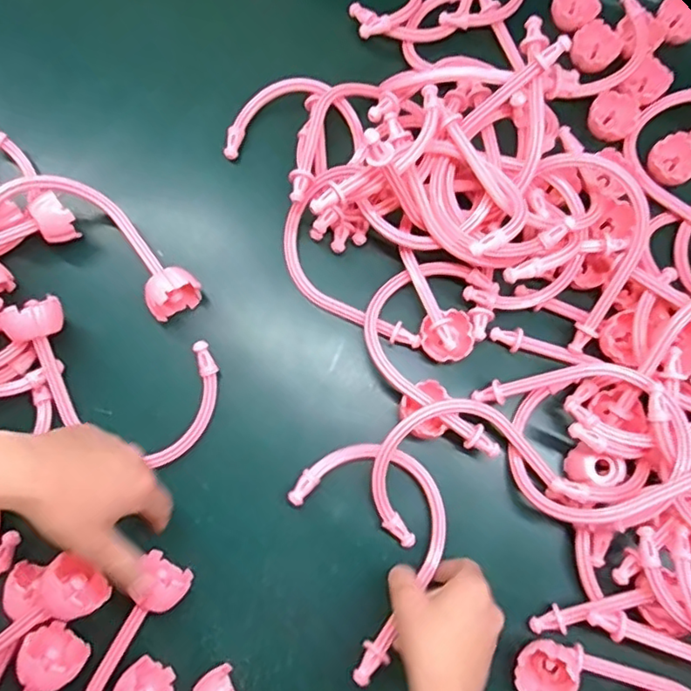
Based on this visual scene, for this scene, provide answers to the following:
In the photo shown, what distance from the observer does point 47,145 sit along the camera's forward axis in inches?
24.47

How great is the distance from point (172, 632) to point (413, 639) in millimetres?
222

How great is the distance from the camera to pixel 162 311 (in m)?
0.547

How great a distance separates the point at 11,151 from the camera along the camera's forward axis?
59.5cm

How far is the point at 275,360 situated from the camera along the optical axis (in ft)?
1.906

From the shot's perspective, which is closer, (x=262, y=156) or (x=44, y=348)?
(x=44, y=348)

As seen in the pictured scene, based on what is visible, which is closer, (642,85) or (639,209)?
(639,209)

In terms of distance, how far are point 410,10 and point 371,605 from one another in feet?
1.952

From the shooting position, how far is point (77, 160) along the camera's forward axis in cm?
61.3

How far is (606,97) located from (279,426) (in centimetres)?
47.6

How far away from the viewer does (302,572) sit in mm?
536

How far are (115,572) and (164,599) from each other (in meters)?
0.083

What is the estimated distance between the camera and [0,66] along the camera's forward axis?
638 mm

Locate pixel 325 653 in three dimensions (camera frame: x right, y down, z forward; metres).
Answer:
(-0.017, 0.266, 0.526)

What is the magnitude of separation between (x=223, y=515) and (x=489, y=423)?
0.834 ft

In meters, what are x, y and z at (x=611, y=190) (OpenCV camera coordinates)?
(0.270, -0.157, 0.593)

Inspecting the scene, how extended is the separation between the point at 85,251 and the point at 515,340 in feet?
1.401

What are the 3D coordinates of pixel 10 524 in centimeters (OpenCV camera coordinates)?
(-28.8, 15.4, 52.6)

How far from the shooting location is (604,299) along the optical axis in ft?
1.775

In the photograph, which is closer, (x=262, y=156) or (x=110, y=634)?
(x=110, y=634)

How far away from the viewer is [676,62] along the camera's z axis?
25.53 inches
